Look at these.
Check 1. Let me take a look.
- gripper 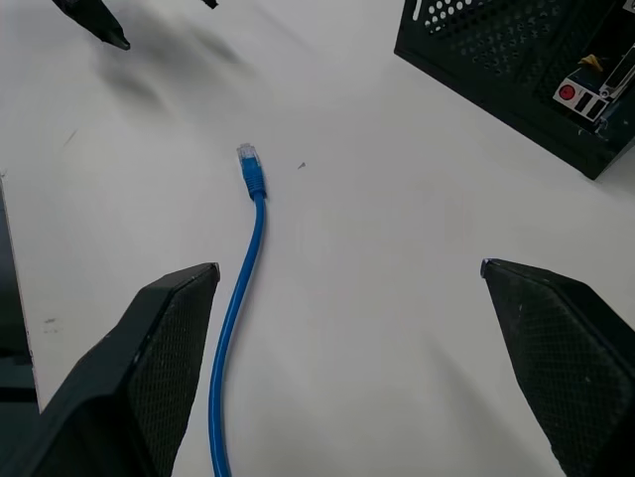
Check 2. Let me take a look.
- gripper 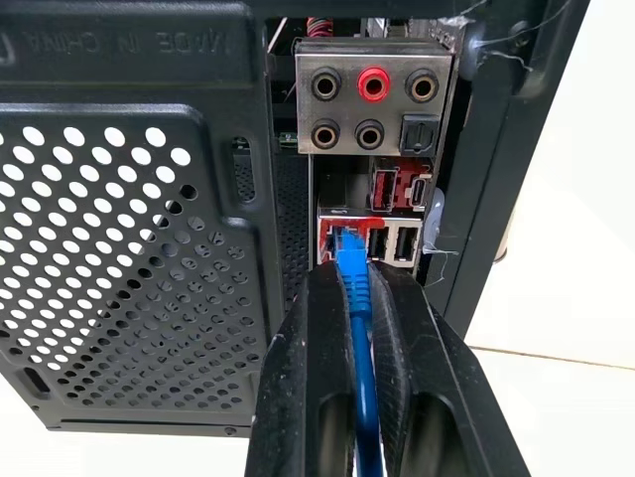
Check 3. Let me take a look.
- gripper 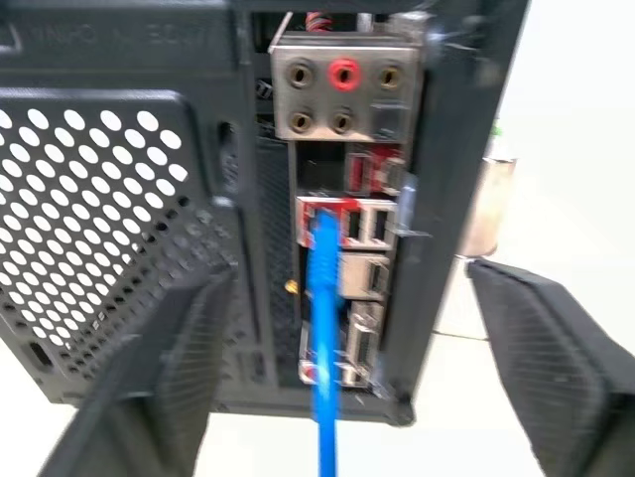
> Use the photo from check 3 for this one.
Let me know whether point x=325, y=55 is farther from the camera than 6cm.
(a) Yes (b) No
a
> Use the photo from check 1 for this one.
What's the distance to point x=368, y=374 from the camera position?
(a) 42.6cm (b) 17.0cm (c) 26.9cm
b
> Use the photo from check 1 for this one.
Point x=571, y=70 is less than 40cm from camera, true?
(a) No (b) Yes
b
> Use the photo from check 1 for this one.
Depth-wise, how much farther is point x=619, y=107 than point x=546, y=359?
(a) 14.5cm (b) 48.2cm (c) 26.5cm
a
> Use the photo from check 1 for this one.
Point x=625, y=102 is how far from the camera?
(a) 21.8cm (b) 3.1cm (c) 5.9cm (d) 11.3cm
a
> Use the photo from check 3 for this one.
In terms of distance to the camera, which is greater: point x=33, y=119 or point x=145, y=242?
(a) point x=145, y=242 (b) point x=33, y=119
a
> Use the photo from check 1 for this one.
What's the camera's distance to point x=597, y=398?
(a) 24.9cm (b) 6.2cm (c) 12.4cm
b
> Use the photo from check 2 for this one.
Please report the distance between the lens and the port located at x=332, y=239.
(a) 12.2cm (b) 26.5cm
a
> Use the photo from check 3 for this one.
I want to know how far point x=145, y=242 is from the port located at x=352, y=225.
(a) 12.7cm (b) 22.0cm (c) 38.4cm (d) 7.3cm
d
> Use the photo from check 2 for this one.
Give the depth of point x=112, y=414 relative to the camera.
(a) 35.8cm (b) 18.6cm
b
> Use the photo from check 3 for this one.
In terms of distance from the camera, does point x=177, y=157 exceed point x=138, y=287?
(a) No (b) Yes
a
